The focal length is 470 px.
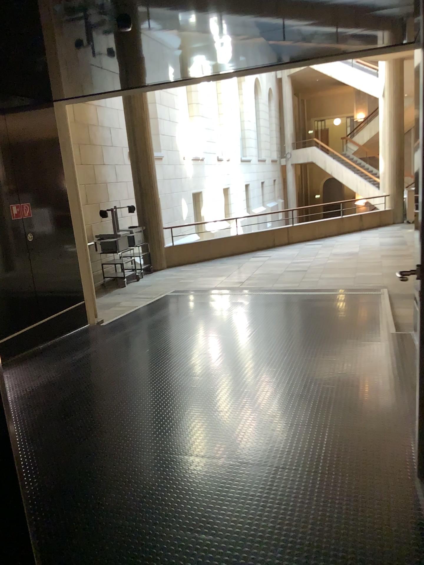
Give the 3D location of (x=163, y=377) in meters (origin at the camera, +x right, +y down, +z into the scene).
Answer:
(-0.41, 0.88, 4.07)

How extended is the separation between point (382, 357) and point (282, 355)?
34.0 inches

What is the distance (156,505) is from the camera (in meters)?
2.32

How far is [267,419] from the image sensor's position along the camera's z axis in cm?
320

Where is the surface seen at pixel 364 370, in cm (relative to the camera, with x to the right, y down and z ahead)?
(124, 77, 381)

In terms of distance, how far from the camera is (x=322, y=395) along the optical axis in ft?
11.5

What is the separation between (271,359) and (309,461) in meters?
1.67

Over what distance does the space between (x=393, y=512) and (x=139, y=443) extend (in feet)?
4.93

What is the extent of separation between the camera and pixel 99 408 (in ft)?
11.5

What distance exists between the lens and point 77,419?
10.9 ft

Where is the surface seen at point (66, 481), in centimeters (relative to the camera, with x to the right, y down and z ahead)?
(-79, 111, 256)

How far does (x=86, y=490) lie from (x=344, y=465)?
1.39 meters

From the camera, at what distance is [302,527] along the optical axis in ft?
6.82

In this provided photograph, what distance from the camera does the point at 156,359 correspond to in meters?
4.39

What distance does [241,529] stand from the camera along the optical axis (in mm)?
2107

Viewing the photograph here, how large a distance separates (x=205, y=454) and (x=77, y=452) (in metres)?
0.78

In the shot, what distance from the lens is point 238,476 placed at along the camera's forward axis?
2518 mm
